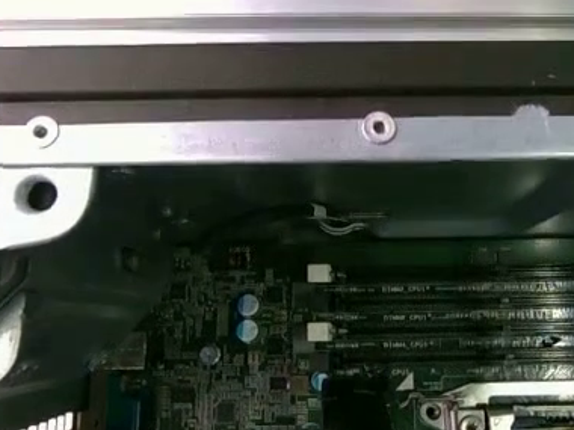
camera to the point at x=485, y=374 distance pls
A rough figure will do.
22 cm.
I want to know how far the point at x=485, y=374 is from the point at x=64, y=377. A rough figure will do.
15 cm.
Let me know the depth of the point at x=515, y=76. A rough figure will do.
9 cm.
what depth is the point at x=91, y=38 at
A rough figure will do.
27 cm.
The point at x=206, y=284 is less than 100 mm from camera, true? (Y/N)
N.
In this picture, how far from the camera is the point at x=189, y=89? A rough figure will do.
9 cm.
